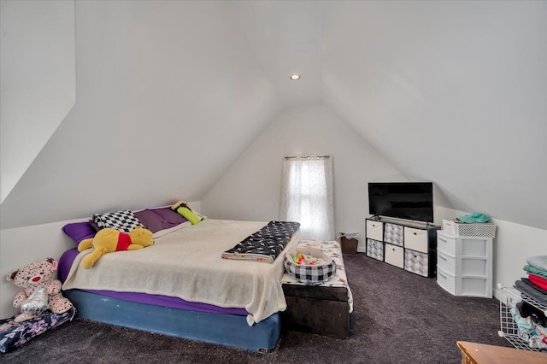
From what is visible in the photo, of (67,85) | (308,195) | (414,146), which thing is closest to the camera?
(67,85)

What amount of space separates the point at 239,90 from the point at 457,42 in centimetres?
224

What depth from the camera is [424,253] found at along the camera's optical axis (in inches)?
119

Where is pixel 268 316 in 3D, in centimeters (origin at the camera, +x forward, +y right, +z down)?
(169, -3, 99)

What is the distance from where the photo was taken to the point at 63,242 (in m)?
2.42

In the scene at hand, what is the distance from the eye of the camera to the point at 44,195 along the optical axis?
2.04m

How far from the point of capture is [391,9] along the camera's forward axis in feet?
4.37

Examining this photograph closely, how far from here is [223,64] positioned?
2385mm

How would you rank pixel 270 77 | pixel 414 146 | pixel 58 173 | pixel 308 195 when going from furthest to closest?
pixel 308 195 > pixel 270 77 > pixel 414 146 > pixel 58 173

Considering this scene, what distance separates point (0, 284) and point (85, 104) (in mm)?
1768

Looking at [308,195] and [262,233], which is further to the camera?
[308,195]

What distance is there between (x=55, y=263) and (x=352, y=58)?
341 cm

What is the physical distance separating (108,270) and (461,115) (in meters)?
3.10

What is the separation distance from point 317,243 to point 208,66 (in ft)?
7.81

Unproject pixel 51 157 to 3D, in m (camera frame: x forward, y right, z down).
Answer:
(1.80, -1.74, -0.19)

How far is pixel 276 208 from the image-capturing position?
4516 mm

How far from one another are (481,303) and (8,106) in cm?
455

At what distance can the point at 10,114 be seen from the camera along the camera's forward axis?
5.62 feet

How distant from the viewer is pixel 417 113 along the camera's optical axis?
2.02 m

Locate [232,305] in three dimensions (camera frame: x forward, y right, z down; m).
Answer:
(1.72, -0.30, 0.93)

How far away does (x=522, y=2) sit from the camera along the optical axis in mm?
879

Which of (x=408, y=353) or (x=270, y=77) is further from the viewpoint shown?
(x=270, y=77)

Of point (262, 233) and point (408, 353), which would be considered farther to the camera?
point (262, 233)
